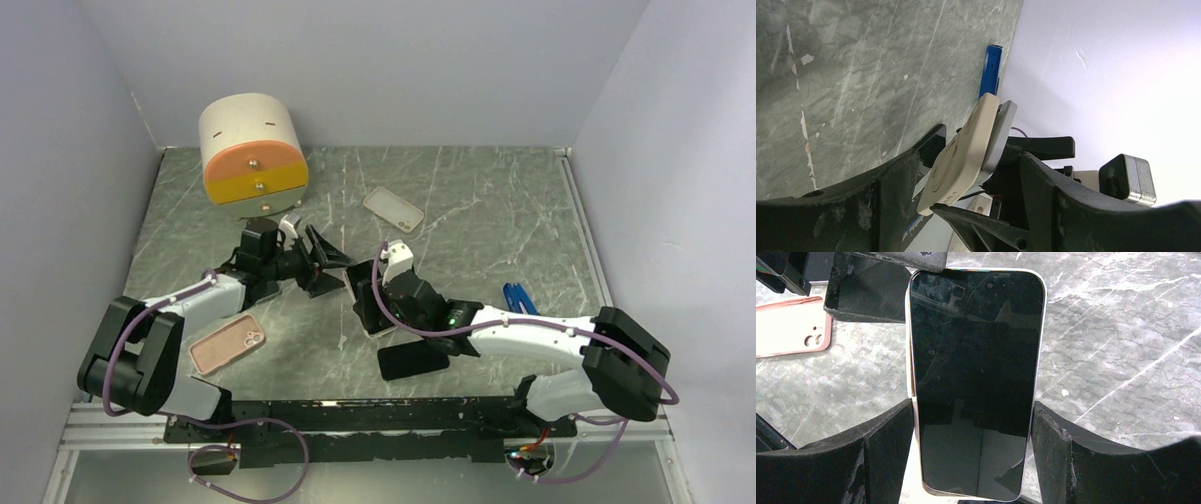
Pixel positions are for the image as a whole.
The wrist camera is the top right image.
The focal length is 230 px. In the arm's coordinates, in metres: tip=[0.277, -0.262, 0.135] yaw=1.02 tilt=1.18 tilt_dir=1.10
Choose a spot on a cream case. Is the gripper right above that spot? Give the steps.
Cream case: at (963, 152)
Where the gripper would land: (968, 154)
Gap right in the picture ≈ 0.001 m
Gap up in the picture ≈ -0.001 m
Picture right, in the arm's axes = (cos(yaw), sin(yaw)) = (cos(1.02), sin(1.02)) = (0.523, 0.852)
Picture up, in the arm's axes = (-sin(yaw), cos(yaw)) = (-0.852, 0.523)
Move = gap right * picture right + gap up * picture up = 0.001 * (0.523, 0.852) + (-0.001) * (-0.852, 0.523) = (0.001, 0.000) m
Target = tip + move = (0.277, -0.262) + (0.001, 0.000) = (0.278, -0.262) m
Length of the move = sqrt(0.001^2 + 0.000^2) = 0.001 m
Lined up (within 0.02 m)? 0.001 < 0.02, so yes
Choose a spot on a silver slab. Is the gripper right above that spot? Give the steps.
Silver slab: at (1002, 132)
Where the gripper would land: (968, 154)
Gap right in the picture ≈ 0.020 m
Gap up in the picture ≈ 0.008 m
Picture right, in the arm's axes = (cos(yaw), sin(yaw)) = (cos(1.02), sin(1.02)) = (0.523, 0.852)
Picture up, in the arm's axes = (-sin(yaw), cos(yaw)) = (-0.852, 0.523)
Move = gap right * picture right + gap up * picture up = 0.020 * (0.523, 0.852) + 0.008 * (-0.852, 0.523) = (0.004, 0.021) m
Target = tip + move = (0.277, -0.262) + (0.004, 0.021) = (0.281, -0.241) m
Length of the move = sqrt(0.004^2 + 0.021^2) = 0.021 m
Lined up (within 0.02 m)? 0.021 >= 0.02, so no
